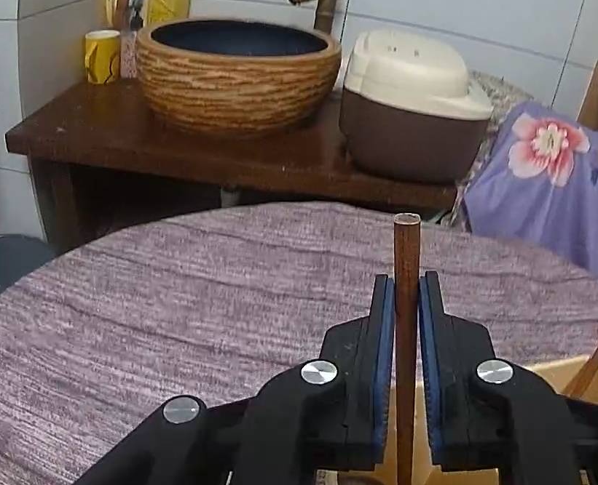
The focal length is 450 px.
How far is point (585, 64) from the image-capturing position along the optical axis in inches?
37.24

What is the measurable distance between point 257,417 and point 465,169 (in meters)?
0.670

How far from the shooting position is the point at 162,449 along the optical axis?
7.1 cm

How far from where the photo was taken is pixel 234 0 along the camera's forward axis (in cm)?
93.8

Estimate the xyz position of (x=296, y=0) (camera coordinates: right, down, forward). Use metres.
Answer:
(-0.023, -0.473, 0.795)

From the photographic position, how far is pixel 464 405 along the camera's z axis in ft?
0.241

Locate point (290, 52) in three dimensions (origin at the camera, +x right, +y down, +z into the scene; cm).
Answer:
(-2.8, -39.1, 87.7)

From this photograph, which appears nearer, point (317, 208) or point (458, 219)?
point (317, 208)

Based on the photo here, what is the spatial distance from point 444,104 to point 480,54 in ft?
1.791

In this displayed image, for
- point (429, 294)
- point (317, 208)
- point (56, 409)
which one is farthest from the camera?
point (317, 208)

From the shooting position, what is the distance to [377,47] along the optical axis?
0.599 meters

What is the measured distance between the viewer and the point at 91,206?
0.808 m

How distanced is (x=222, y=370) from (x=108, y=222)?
2.037ft

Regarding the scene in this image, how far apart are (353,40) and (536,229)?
0.633m

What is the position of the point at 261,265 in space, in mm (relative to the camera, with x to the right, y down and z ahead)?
(-40, 24, 476)

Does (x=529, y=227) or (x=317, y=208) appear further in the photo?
(x=529, y=227)

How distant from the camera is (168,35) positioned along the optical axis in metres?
0.788

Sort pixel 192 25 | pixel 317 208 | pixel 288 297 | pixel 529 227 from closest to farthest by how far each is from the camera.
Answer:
pixel 288 297 → pixel 317 208 → pixel 529 227 → pixel 192 25

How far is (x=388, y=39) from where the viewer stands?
0.654 m

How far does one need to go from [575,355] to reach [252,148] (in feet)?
1.791

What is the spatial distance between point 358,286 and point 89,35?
82.7cm

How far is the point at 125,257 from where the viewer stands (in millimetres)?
459

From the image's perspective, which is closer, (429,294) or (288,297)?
(429,294)
